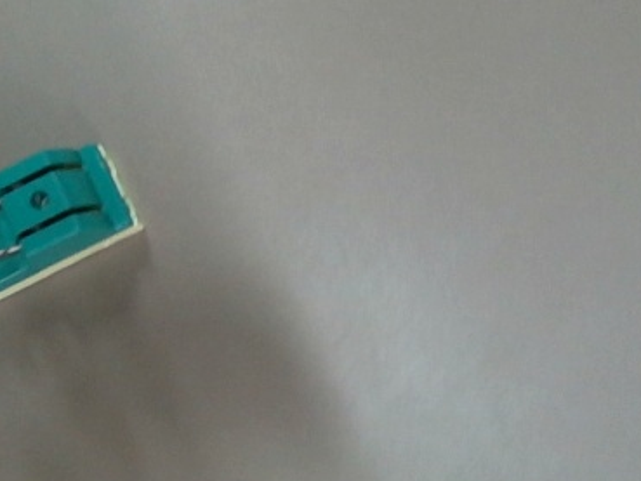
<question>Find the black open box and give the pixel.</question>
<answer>not found</answer>
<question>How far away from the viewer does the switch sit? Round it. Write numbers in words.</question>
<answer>thirty centimetres</answer>
